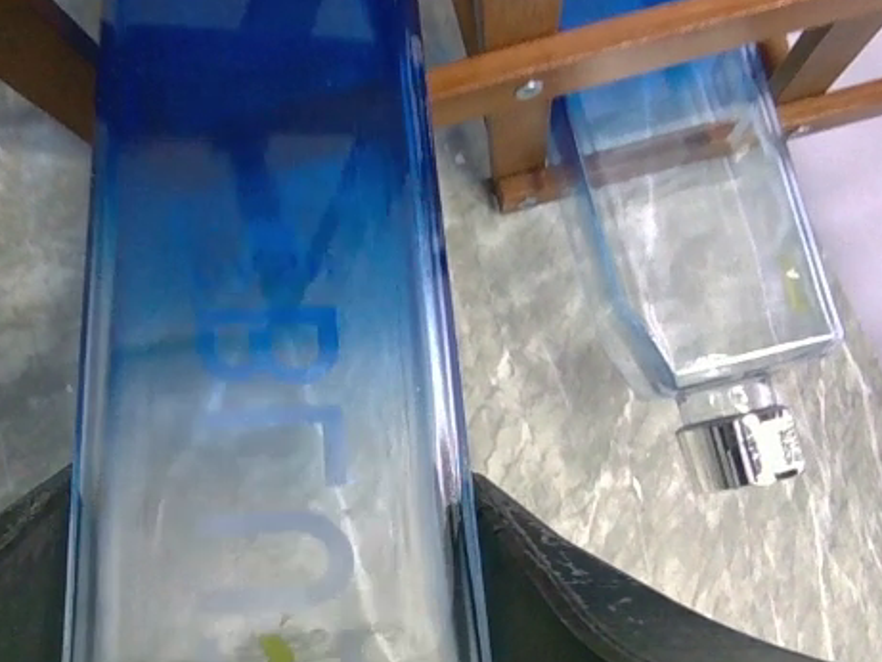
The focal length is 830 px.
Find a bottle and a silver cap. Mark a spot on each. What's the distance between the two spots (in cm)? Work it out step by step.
Bottle: at (693, 240), depth ≈ 25.4 cm
Silver cap: at (745, 452), depth ≈ 25.2 cm
Gap in the image plane ≈ 6.7 cm
Depth gap = 25.4 − 25.2 = 0.2 cm
Straight-line distance = √(gap in the image plane² + depth gap²) = √(6.7² + 0.2²) = 6.7 cm
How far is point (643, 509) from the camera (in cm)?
34.3
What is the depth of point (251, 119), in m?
0.146
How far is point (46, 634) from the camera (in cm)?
10.9
